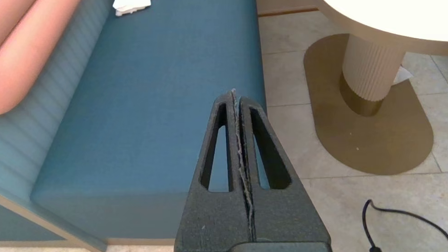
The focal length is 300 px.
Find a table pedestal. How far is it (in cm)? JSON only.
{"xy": [371, 122], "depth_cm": 104.9}
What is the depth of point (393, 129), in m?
1.020
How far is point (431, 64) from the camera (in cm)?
115.7
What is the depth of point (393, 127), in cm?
102.2
